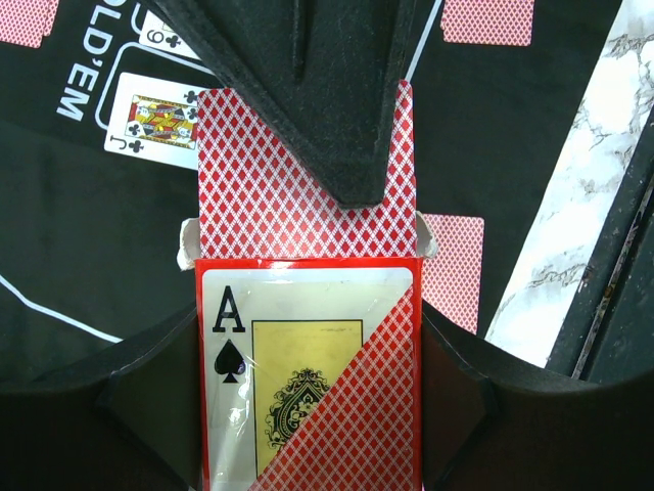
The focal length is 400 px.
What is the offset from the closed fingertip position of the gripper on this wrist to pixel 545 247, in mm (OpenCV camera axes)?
(162, -21, 139)

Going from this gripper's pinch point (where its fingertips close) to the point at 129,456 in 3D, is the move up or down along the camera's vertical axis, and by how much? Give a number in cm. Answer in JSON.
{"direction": "down", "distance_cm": 2.0}

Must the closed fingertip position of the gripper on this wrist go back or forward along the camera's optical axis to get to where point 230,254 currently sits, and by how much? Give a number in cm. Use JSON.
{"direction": "back", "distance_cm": 3.4}

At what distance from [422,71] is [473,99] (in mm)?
43

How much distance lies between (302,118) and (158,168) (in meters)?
0.255

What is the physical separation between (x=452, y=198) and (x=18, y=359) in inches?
14.19

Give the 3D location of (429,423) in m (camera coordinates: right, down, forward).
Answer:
(0.026, 0.045, 0.103)

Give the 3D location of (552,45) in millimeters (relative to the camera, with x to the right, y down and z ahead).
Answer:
(161, -149, 288)

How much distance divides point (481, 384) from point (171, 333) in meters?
0.074

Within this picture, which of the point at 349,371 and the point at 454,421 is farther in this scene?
the point at 349,371

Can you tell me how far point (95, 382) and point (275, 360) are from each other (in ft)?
0.170

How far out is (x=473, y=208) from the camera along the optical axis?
0.291m

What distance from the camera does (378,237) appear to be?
0.369 feet

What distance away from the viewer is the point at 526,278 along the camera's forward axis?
0.947ft

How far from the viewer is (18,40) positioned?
317 millimetres

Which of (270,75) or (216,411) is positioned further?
(216,411)

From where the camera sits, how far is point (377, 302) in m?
0.110

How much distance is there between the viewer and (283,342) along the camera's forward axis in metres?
0.112

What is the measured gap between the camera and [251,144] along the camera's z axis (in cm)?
11.6

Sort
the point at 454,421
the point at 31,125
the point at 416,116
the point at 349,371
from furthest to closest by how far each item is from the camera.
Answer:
1. the point at 31,125
2. the point at 416,116
3. the point at 349,371
4. the point at 454,421

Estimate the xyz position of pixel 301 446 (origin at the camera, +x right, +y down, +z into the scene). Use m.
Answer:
(-0.008, 0.055, 0.112)

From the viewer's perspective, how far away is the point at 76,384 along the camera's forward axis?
0.217 feet

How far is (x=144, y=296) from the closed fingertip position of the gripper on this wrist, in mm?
211

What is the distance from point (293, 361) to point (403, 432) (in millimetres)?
36

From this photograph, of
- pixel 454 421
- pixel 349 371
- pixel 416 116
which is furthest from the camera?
pixel 416 116

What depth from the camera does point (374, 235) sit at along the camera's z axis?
0.370 feet
